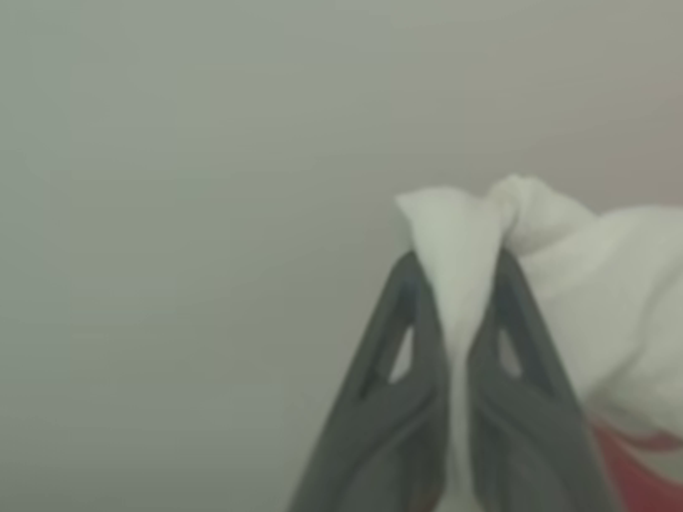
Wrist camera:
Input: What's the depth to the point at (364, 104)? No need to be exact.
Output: ~297 millimeters
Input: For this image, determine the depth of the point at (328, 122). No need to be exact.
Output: ~304 millimeters
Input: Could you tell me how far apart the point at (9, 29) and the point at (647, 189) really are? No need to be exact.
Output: ~237 millimeters
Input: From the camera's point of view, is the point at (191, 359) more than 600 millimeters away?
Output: No
